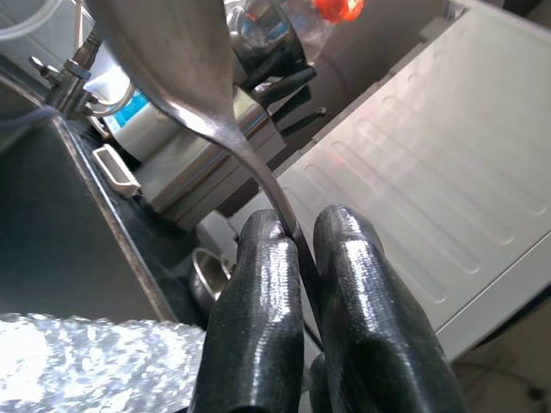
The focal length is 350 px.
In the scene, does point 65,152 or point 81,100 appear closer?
point 81,100

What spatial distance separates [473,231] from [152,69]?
65.5 centimetres

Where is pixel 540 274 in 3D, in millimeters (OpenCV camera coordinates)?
(439, 117, 567)

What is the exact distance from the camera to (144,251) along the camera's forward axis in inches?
15.28

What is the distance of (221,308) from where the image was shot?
6.3cm

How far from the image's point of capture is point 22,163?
451 mm

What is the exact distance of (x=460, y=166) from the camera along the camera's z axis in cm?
65.9

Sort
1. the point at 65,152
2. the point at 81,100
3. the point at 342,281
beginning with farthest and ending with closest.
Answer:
the point at 65,152 → the point at 81,100 → the point at 342,281

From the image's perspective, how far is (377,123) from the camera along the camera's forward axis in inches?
29.64

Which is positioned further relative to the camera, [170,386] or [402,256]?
[402,256]

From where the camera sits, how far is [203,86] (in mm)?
93

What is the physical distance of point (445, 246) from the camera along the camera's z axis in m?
0.62

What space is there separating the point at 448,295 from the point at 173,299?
0.48 metres

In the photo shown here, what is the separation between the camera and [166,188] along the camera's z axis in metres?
0.49

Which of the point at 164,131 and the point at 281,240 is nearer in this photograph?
the point at 281,240

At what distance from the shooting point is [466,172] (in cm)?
65.0

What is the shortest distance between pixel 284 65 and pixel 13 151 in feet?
1.33

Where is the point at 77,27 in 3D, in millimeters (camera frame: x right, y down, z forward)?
(-255, -225, 425)

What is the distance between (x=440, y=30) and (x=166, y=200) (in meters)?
0.75

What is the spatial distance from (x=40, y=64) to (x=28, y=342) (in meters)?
0.29

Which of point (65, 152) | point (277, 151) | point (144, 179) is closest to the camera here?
point (65, 152)

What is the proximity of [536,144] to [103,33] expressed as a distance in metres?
0.78

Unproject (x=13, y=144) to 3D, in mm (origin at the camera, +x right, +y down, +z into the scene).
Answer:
(-369, -85, 468)
